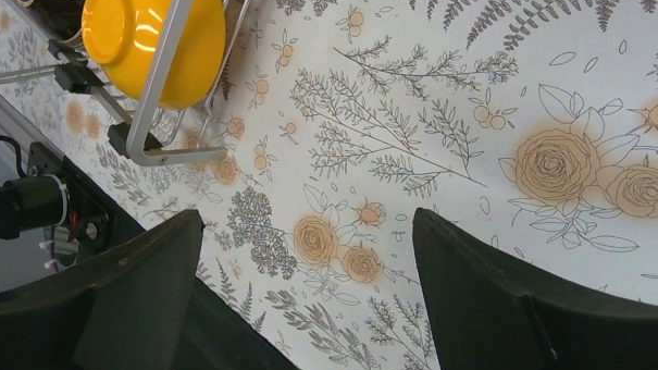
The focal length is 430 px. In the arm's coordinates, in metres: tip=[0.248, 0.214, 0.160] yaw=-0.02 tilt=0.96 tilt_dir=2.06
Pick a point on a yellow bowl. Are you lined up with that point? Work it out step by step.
Yellow bowl: at (125, 12)
Going straight down, the gripper lands at: (440, 179)
Gap right in the picture ≈ -0.166 m
Gap up in the picture ≈ 0.105 m
Picture right, in the arm's axes = (cos(yaw), sin(yaw)) = (cos(-0.02), sin(-0.02)) = (1.000, -0.020)
Picture up, in the arm's axes = (-sin(yaw), cos(yaw)) = (0.020, 1.000)
Move = gap right × picture right + gap up × picture up = -0.166 × (1.000, -0.020) + 0.105 × (0.020, 1.000) = (-0.164, 0.108) m
New position = tip + move = (0.248, 0.214) + (-0.164, 0.108) = (0.084, 0.322) m
Distance to move = √((-0.164)² + 0.108²) = 0.196 m
Lined up (within 0.02 m)? 0.196 ≥ 0.02, so no
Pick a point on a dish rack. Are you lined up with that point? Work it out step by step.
Dish rack: at (139, 120)
Going straight down, the gripper lands at: (440, 179)
Gap right in the picture ≈ -0.168 m
Gap up in the picture ≈ 0.038 m
Picture right, in the arm's axes = (cos(yaw), sin(yaw)) = (cos(-0.02), sin(-0.02)) = (1.000, -0.020)
Picture up, in the arm's axes = (-sin(yaw), cos(yaw)) = (0.020, 1.000)
Move = gap right × picture right + gap up × picture up = -0.168 × (1.000, -0.020) + 0.038 × (0.020, 1.000) = (-0.167, 0.041) m
New position = tip + move = (0.248, 0.214) + (-0.167, 0.041) = (0.081, 0.255) m
Distance to move = √((-0.167)² + 0.041²) = 0.172 m
Lined up (within 0.02 m)? 0.172 ≥ 0.02, so no
